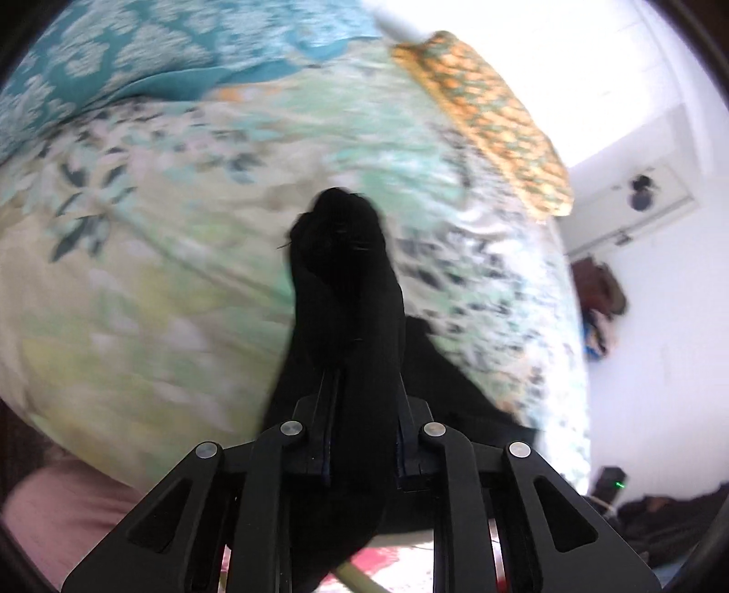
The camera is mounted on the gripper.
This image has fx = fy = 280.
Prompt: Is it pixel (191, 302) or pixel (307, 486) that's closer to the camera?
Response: Pixel (307, 486).

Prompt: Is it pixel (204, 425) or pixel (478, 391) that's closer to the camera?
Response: Pixel (204, 425).

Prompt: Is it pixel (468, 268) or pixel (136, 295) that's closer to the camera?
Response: Pixel (136, 295).

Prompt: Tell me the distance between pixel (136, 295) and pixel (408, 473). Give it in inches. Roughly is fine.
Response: 9 inches.

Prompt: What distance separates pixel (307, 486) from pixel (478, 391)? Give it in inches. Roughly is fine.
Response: 14 inches.

